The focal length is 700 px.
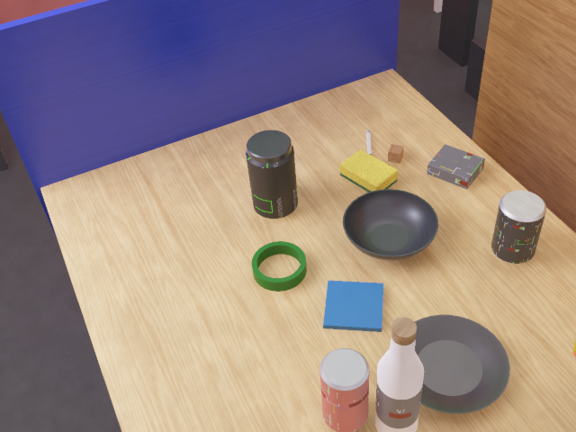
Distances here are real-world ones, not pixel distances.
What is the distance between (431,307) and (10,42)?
33.38 inches

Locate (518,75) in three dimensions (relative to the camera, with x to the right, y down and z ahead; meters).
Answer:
(0.555, -0.339, 1.687)

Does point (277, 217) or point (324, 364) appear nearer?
point (324, 364)

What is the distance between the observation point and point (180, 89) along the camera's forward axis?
1426mm

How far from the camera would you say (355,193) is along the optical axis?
1352 millimetres

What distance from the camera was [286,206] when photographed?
129.6 cm

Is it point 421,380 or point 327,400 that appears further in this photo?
point 327,400

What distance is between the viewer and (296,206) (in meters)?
1.325

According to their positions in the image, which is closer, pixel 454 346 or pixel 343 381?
pixel 343 381

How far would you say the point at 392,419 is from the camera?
0.942 m

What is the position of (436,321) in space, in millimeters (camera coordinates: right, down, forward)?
(233, 167, 1106)

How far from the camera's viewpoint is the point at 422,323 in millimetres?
1104

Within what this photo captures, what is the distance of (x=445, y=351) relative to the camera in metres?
1.080

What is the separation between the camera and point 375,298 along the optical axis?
1.156m

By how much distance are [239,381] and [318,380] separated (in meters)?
0.120

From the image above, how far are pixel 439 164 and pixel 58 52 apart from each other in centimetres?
73.9

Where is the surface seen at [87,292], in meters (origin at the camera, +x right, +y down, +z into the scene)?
(-0.348, 0.132, 1.220)

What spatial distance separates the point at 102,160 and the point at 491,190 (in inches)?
30.83

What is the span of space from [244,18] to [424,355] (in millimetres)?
741

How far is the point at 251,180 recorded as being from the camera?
1269 millimetres

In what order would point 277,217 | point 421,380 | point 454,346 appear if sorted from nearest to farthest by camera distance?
point 421,380 → point 454,346 → point 277,217

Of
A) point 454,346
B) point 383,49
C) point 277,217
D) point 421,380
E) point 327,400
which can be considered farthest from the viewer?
point 383,49

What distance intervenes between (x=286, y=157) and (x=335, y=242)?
0.178 metres
